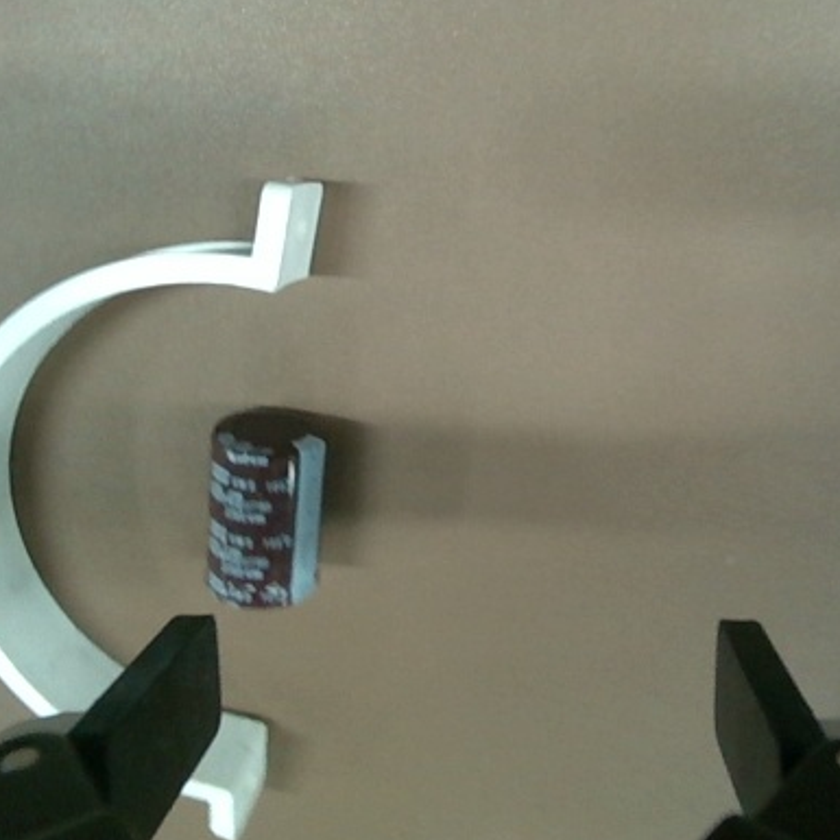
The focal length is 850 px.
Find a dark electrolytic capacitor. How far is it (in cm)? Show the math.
Location: (267, 450)
Endpoints: (264, 606), (268, 409)
Apparent size = sqrt((268 - 264)^2 + (606 - 409)^2) = 197 px
Physical size: about 5.1 cm
Depth = focal length * physical size / apparent size = 850 * 5.1 / 197 = 22.0 cm
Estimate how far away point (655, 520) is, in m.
0.239
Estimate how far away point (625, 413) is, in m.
0.230
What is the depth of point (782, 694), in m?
0.121
